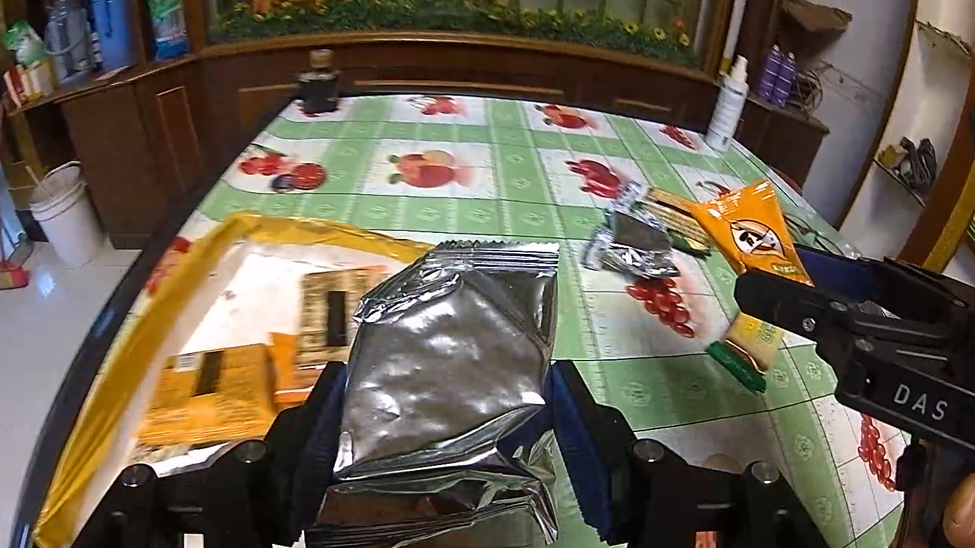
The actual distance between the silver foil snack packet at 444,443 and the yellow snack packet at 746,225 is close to 6.8in.
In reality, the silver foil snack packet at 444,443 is 2.0in wide.
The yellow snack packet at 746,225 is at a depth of 6.5in.
